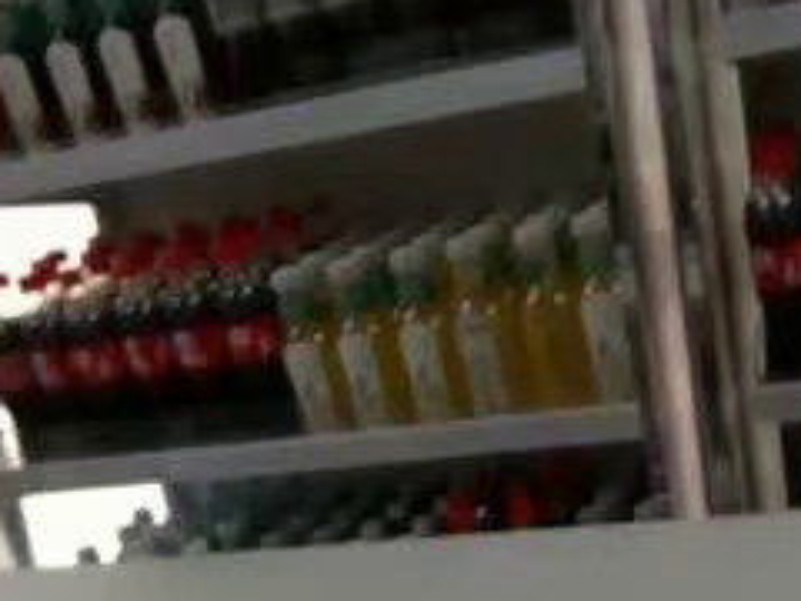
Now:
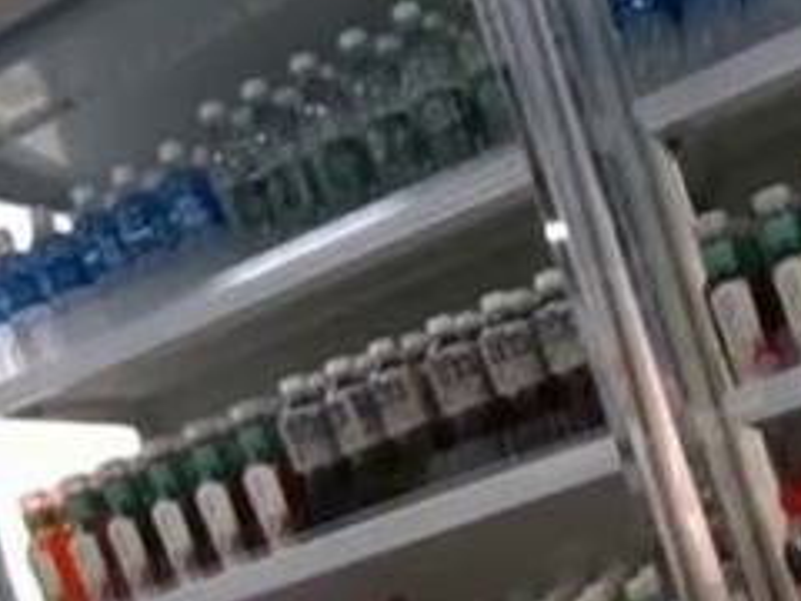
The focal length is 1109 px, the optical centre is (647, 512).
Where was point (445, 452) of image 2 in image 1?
[388, 38]
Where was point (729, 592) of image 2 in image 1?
[678, 246]
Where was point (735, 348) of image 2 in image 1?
out of view
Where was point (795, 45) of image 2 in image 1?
out of view
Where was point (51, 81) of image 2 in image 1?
out of view
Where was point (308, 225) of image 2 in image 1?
out of view
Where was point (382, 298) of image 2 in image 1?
out of view
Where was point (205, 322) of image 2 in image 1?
out of view
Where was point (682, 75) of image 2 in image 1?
out of view
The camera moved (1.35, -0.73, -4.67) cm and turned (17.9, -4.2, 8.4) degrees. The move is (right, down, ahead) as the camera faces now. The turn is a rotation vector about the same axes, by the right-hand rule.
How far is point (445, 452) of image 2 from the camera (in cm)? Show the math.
Same point in image 1: (388, 38)
Lens distortion: small
Without the rotation = (388, 38) rotated by (-17.9, 4.2, -8.4) degrees = (452, 446)
Parallax in x = 452 − 445 = 7 px, too small to triangulate
Depth by eye ≈ 134.0 cm
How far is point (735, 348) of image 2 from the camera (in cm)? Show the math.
Same point in image 1: out of view, so can't triangulate
Depth by eye ≈ 120.5 cm
